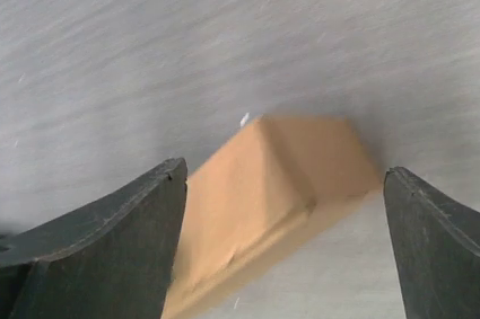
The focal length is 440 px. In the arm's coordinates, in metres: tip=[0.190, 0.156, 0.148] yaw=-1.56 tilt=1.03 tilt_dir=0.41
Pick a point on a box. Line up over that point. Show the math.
Box: pixel (291, 175)
Spot straight below the gripper: (410, 160)
Error right in the picture ≈ -0.023 m
Error up in the picture ≈ -0.004 m
Picture right, in the arm's axes = (cos(yaw), sin(yaw)) = (cos(-1.56), sin(-1.56)) = (0.011, -1.000)
Picture up, in the arm's axes = (-sin(yaw), cos(yaw)) = (1.000, 0.011)
Move = error right · picture right + error up · picture up = -0.023 · (0.011, -1.000) + (-0.004) · (1.000, 0.011) = (-0.004, 0.023) m
New position = tip + move = (0.190, 0.156) + (-0.004, 0.023) = (0.186, 0.179) m
Distance to move = √((-0.004)² + 0.023²) = 0.023 m
Lined up before moving (within 0.02 m)? 0.023 ≥ 0.02, so no
